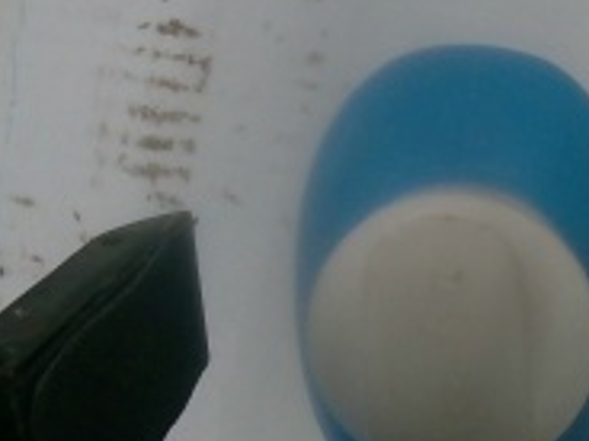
Question: What's the depth to the white cap near (459, 340) (mm)? Just the number.
Answer: 70

Question: In terms of depth, which comes first from the camera: pixel (571, 362) or pixel (84, 107)?
Answer: pixel (571, 362)

Question: Can you measure the white cap near (459, 340) to pixel (481, 52) (mm)? Just the number.
Answer: 194

Question: Which object has the greater depth, pixel (14, 129) or pixel (539, 222)?
Answer: pixel (14, 129)

Question: If you stretched a string from pixel (14, 129) straight to pixel (241, 381), how long would it be (mm)? Just the number.
Answer: 135

Question: How far is pixel (97, 174) from where the picture was taken (mm)? Just the number.
Answer: 295

